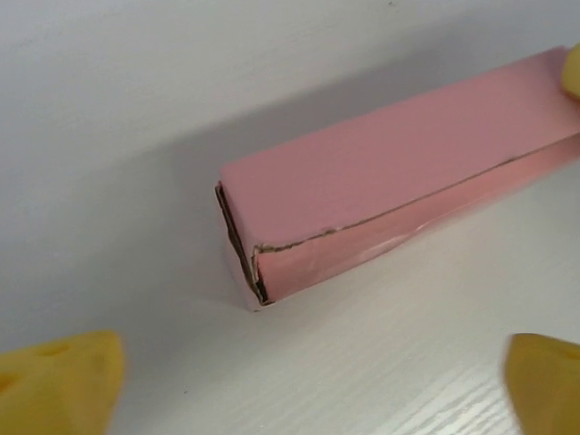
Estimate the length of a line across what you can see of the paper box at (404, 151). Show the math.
Real size: about 4.7 cm
Edge pixels: (385, 107), (436, 223)
Size in pixels = sqrt((436 - 385)^2 + (223 - 107)^2) = 127 px
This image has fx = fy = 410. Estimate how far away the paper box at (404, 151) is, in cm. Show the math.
Depth = focal length * real size / size in pixels = 410 * 4.7 / 127 = 15.2 cm
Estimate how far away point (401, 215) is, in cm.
14.1
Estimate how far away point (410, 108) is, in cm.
15.3
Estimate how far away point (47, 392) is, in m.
0.07
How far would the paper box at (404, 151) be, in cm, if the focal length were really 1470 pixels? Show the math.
Depth = focal length * real size / size in pixels = 1470 * 4.7 / 127 = 54.4 cm
